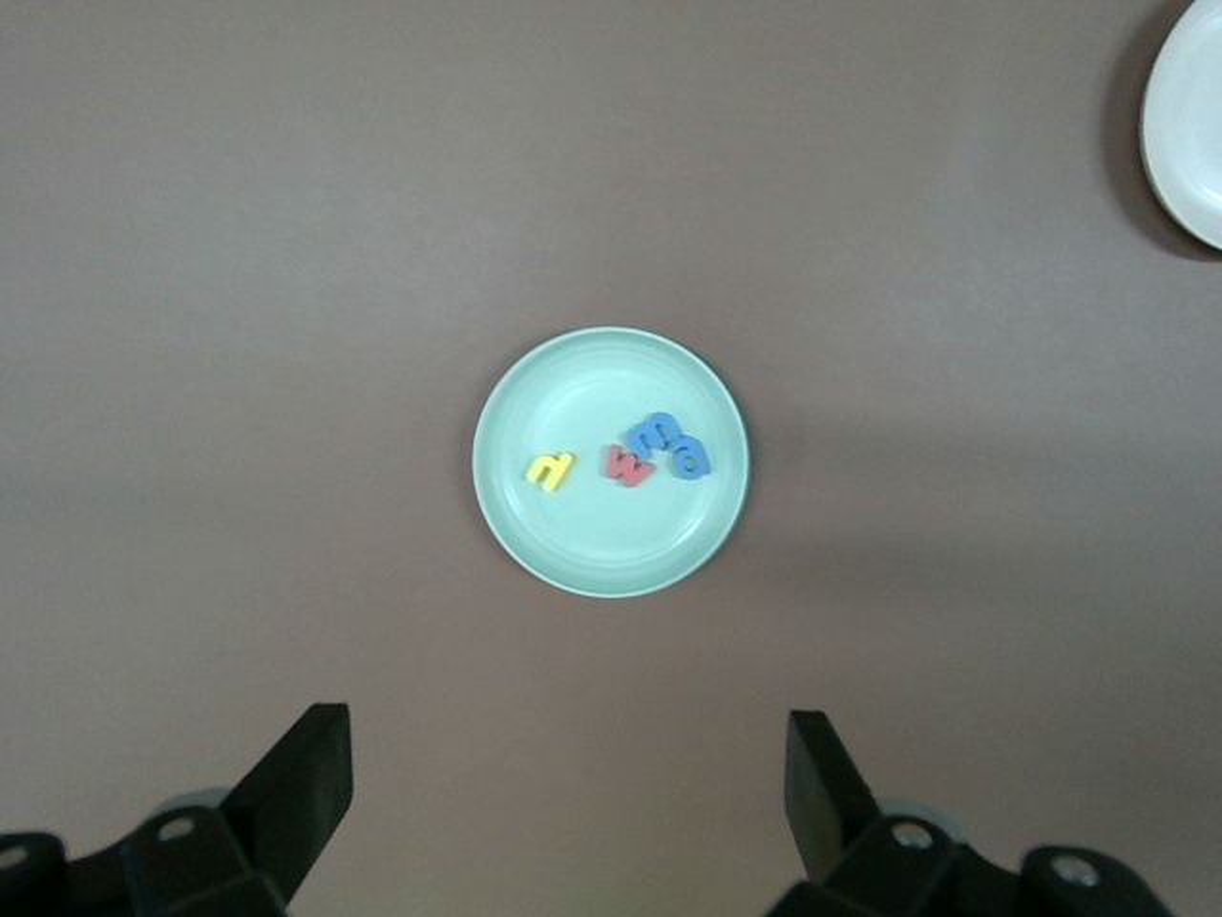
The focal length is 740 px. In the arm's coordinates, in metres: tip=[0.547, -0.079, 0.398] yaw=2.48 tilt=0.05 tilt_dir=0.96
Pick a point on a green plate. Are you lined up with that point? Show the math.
Green plate: pixel (596, 535)
Spot straight below the gripper: (602, 473)
Gap right in the image: about -0.005 m
Gap up in the image: about -0.049 m
Image right, in the arm's axes = (cos(yaw), sin(yaw)) = (cos(2.48), sin(2.48)) = (-0.789, 0.614)
Image up, in the arm's axes = (-sin(yaw), cos(yaw)) = (-0.614, -0.789)
Move = gap right * image right + gap up * image up = -0.005 * (-0.789, 0.614) + (-0.049) * (-0.614, -0.789) = (0.034, 0.036) m
Target = tip + move = (0.547, -0.079) + (0.034, 0.036) = (0.581, -0.043) m
Length of the move = sqrt(0.034^2 + 0.036^2) = 0.050 m
Lined up (within 0.02 m)? 0.050 >= 0.02, so no
